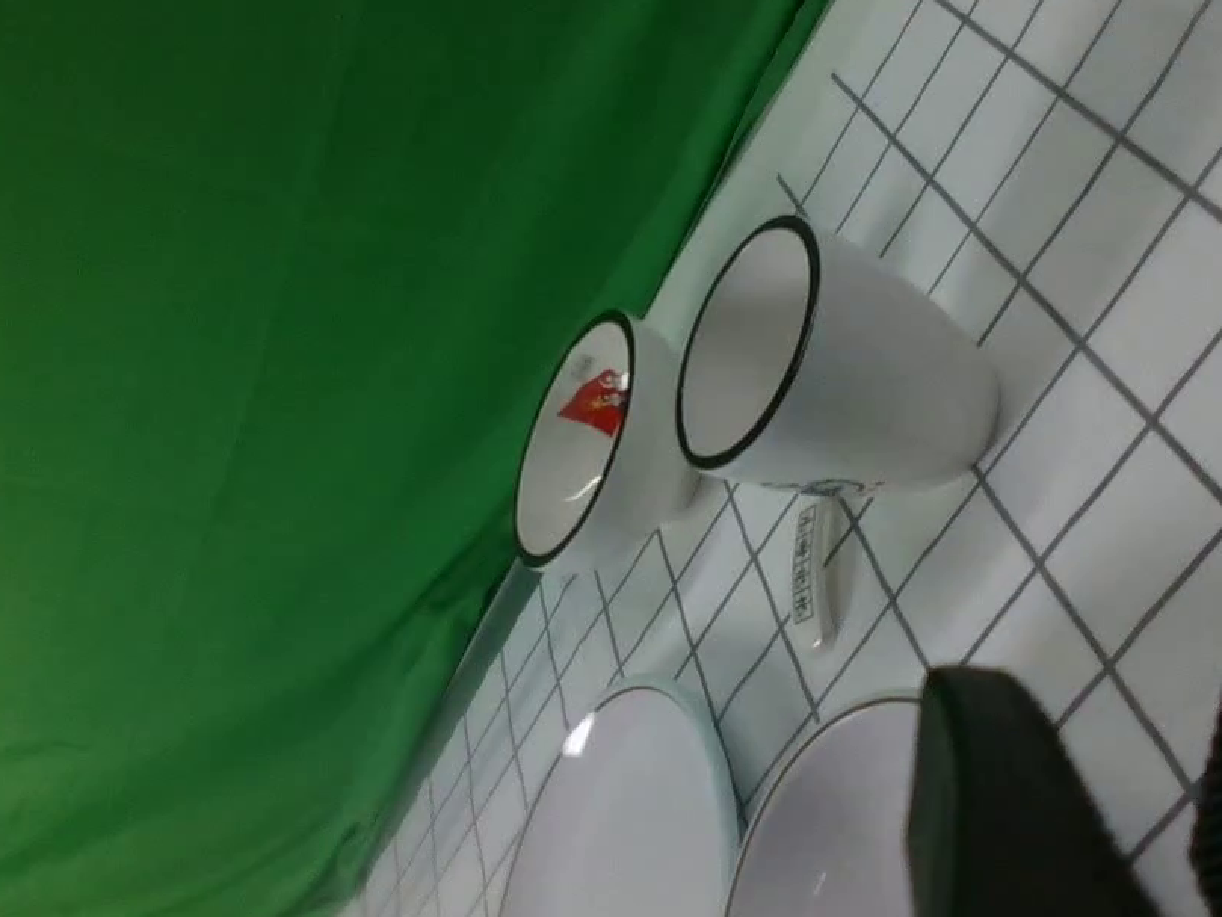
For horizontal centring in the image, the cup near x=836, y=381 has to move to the left.
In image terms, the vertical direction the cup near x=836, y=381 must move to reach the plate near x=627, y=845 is down.
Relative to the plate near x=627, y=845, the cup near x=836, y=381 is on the right in the image.
